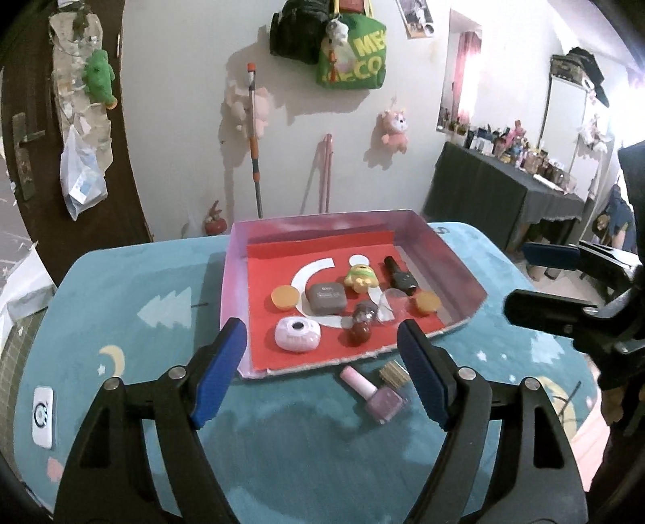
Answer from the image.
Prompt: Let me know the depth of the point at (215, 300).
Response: 13.0in

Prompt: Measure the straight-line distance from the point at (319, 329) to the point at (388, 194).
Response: 54.1in

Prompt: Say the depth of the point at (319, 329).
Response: 11.0in

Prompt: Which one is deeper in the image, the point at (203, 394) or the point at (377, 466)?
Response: the point at (377, 466)

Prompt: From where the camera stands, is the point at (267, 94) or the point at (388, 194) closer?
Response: the point at (267, 94)

